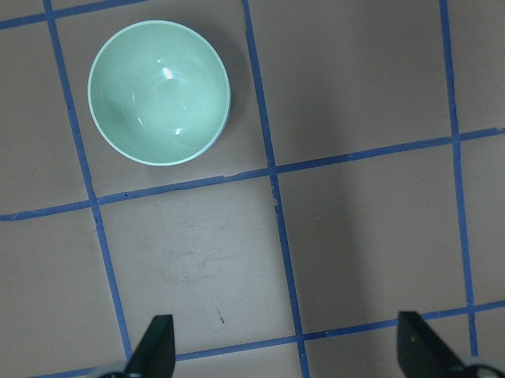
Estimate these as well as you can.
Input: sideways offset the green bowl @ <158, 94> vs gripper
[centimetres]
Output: left by 13.4 cm
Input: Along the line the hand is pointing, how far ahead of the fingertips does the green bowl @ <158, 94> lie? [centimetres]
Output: approximately 31.2 cm
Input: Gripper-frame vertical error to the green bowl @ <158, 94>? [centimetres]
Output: up by 14.3 cm
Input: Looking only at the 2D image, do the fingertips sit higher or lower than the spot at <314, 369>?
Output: higher
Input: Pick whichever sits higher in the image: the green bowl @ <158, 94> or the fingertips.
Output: the green bowl @ <158, 94>
